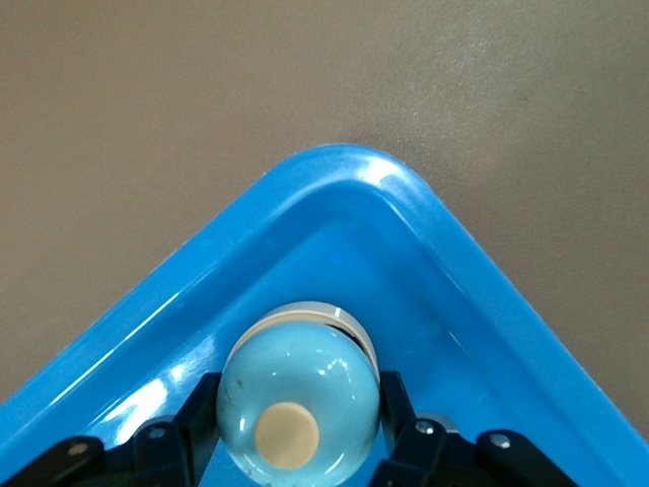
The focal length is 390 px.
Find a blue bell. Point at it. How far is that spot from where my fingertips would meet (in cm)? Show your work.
Where the fingertips would meet: at (300, 388), depth ≈ 16.4 cm
Blue bell: at (299, 396), depth ≈ 12.2 cm
Forward = object depth - fingertip depth = 12.2 - 16.4 = -4.2 cm
Right of the fingertips ≈ 0.2 cm
Down from the fingertips ≈ -1.3 cm
Distance = √(forward² + right² + down²) = √((-4.2)² + 0.2² + (-1.3)²) = 4.4 cm
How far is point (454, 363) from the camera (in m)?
0.157
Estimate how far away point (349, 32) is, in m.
0.162
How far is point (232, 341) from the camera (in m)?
0.162
